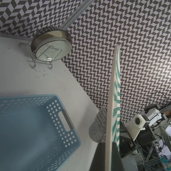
> From the camera's point of view, is the point at [128, 83] or the blue perforated basket at [14, 125] farther away?
The point at [128, 83].
> Of the point at [153, 28] and the point at [127, 117], is the latter farther from the camera? True or false?
True.
> Less than 29 cm from the camera: is that where the point at [170, 19] is? True or false?
False.
> Depth-wise, the point at [6, 111] or the point at [167, 19]: which comes first?
The point at [6, 111].
> Need depth of the point at [158, 18] from the camera.
55.8 cm.
> Please estimate how far the blue perforated basket at [14, 125] lies from the point at [167, 19].
90.5 cm.
